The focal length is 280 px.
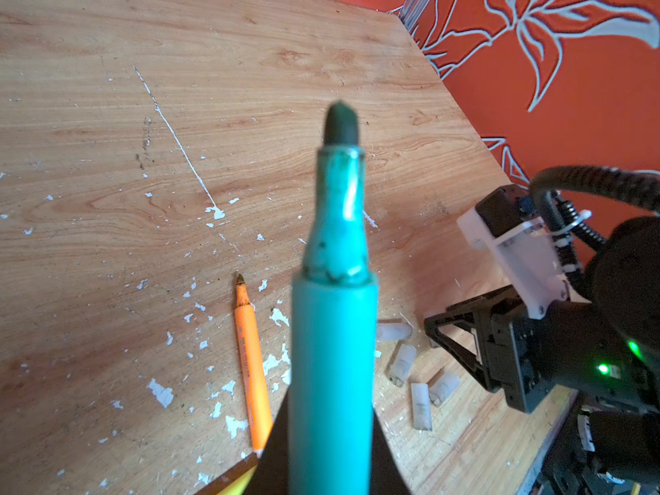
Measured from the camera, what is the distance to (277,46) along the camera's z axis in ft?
1.288

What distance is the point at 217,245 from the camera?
24.5 cm

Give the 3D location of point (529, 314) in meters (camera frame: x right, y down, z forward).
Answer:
(0.143, 0.045, 0.207)

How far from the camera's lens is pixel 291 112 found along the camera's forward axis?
352 millimetres

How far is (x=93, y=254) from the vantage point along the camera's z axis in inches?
7.89

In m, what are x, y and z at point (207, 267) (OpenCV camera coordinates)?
(-0.105, 0.016, 0.234)

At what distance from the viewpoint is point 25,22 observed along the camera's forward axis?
24.2 cm

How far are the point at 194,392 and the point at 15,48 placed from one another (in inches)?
12.60

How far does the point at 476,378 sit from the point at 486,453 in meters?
0.101

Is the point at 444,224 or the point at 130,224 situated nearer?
the point at 130,224

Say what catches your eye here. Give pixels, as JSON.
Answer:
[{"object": "green pen", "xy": [331, 342]}]

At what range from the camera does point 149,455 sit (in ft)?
0.575

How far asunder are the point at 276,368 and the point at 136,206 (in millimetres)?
173

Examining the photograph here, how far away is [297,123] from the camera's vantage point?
34.8cm

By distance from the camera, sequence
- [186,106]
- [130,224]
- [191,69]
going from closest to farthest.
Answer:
[130,224] → [186,106] → [191,69]

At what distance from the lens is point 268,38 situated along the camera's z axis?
1.279ft

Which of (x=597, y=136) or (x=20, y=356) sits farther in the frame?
(x=597, y=136)

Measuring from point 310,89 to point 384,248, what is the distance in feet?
0.777
